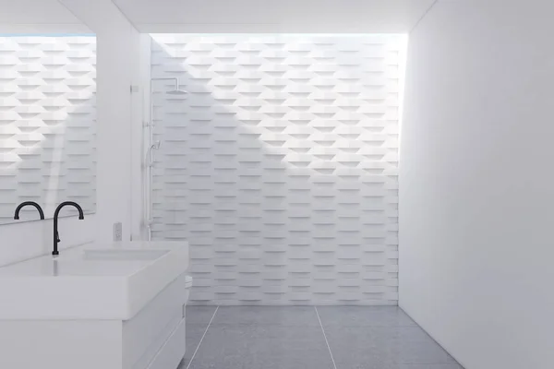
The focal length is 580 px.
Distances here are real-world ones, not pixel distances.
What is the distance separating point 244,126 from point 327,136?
902mm

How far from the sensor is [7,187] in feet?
9.98

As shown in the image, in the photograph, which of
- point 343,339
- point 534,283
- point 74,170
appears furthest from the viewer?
point 343,339

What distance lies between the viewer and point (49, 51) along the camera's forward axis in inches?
137

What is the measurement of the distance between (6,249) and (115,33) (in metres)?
2.48

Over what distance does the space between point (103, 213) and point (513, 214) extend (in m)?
3.03

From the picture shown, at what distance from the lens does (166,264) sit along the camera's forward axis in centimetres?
344

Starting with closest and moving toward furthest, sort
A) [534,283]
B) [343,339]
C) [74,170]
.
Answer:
[534,283], [74,170], [343,339]

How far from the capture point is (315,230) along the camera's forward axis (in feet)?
20.4

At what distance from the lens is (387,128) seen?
627cm

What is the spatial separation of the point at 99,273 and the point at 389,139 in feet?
13.3

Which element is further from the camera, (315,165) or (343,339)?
(315,165)

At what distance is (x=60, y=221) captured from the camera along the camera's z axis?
146 inches

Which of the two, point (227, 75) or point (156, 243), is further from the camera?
point (227, 75)

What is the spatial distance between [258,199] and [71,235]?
2608mm

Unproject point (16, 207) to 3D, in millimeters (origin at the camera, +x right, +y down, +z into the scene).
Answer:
(-1413, 123, 3137)

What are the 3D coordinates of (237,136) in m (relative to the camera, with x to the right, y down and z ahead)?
(-0.42, -0.51, 6.23)

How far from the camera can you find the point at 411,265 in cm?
570

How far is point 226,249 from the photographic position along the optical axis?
6223 millimetres

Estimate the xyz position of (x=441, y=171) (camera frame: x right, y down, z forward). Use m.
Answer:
(1.33, -0.11, 4.67)

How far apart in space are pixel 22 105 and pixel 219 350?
8.18 feet

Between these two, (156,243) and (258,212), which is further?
(258,212)

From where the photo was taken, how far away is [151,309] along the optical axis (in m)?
3.24
